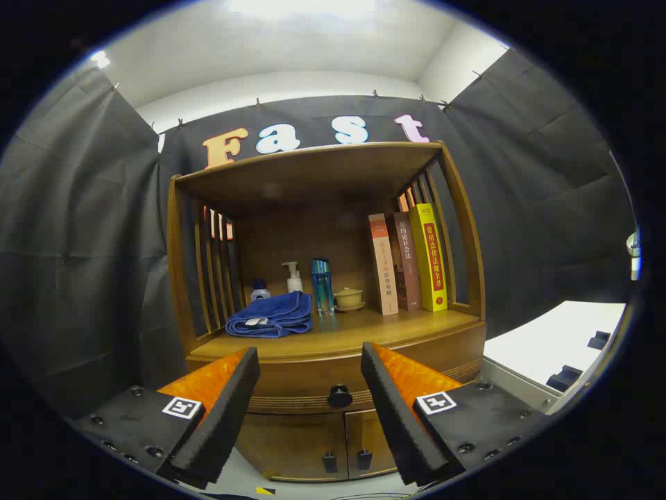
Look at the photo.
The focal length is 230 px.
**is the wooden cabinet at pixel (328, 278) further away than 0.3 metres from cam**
Yes.

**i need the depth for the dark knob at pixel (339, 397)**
0.288 metres.

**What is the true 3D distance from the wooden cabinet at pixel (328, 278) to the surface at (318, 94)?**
1.552 metres.

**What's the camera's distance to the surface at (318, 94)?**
1.298 metres.

